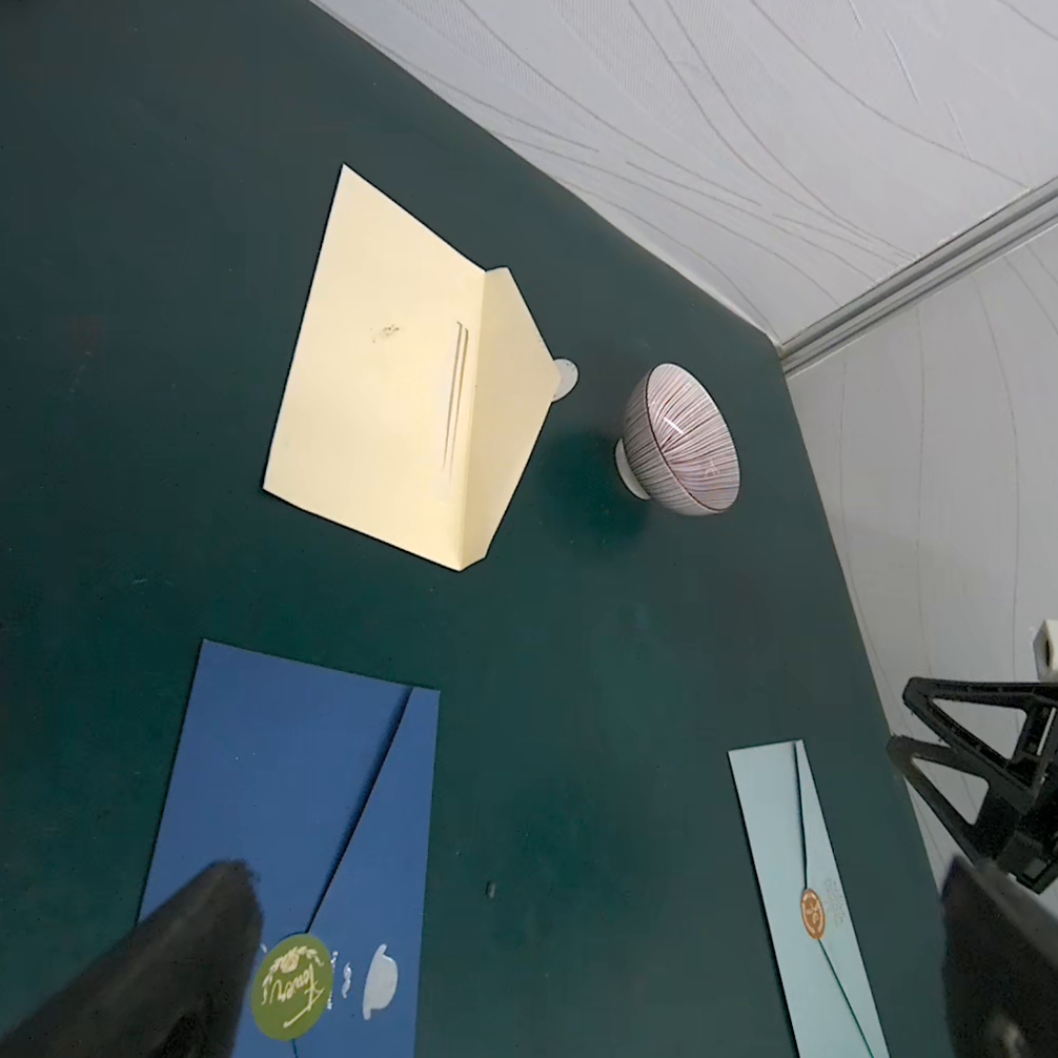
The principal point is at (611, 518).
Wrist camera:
**Question:** Estimate the offset from the camera to the cream envelope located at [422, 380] in mm, expressed along x right, y down, z forward.
**Answer:** (-106, -68, 414)

**Question:** Determine the vector, in mm, from the camera's origin to the round green-gold sticker, with components along x right, y down, z forward.
**Answer:** (-112, 159, 256)

